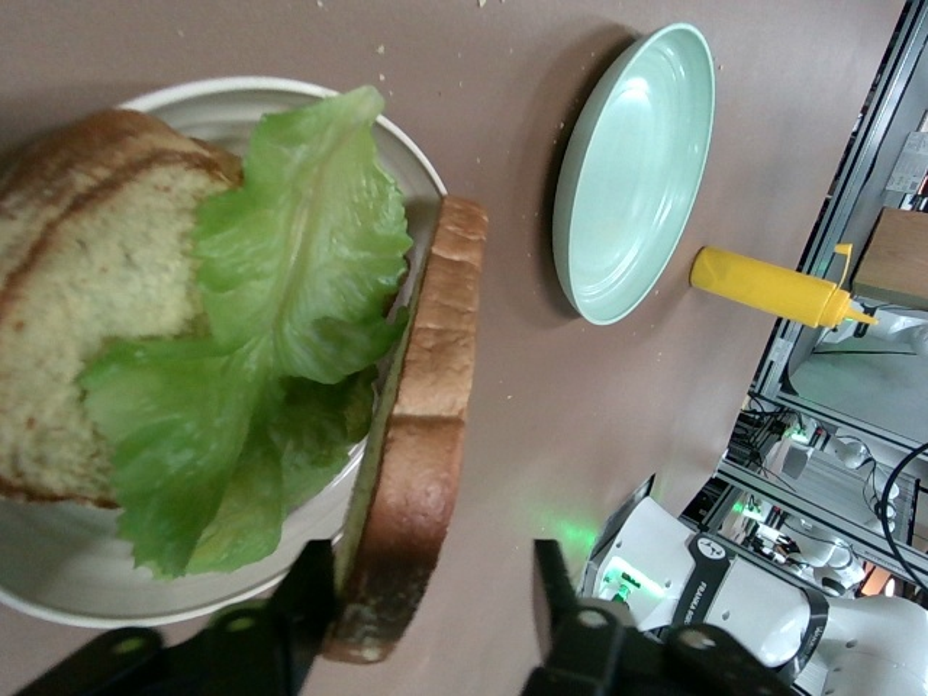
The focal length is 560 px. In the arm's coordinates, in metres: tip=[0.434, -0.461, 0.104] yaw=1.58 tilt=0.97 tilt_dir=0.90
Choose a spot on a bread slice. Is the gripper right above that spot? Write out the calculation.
Bread slice: pixel (102, 196)
Spot straight below the gripper: (312, 470)
Gap right in the image ~ -0.026 m
Gap up in the image ~ 0.104 m
Image right, in the arm's axes = (cos(yaw), sin(yaw)) = (cos(1.58), sin(1.58)) = (-0.009, 1.000)
Image up, in the arm's axes = (-sin(yaw), cos(yaw)) = (-1.000, -0.009)
Move = gap right * image right + gap up * image up = -0.026 * (-0.009, 1.000) + 0.104 * (-1.000, -0.009) = (-0.104, -0.027) m
Goal = tip + move = (0.434, -0.461) + (-0.104, -0.027) = (0.330, -0.488) m
Length of the move = sqrt((-0.104)**2 + (-0.027)**2) = 0.107 m
Lined up (within 0.02 m)? 0.107 >= 0.02, so no
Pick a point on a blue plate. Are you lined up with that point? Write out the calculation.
Blue plate: pixel (635, 152)
Spot straight below the gripper: (312, 470)
Gap right in the image ~ 0.317 m
Gap up in the image ~ 0.025 m
Image right, in the arm's axes = (cos(yaw), sin(yaw)) = (cos(1.58), sin(1.58)) = (-0.009, 1.000)
Image up, in the arm's axes = (-sin(yaw), cos(yaw)) = (-1.000, -0.009)
Move = gap right * image right + gap up * image up = 0.317 * (-0.009, 1.000) + 0.025 * (-1.000, -0.009) = (-0.028, 0.317) m
Goal = tip + move = (0.434, -0.461) + (-0.028, 0.317) = (0.406, -0.144) m
Length of the move = sqrt((-0.028)**2 + 0.317**2) = 0.318 m
Lined up (within 0.02 m)? 0.318 >= 0.02, so no
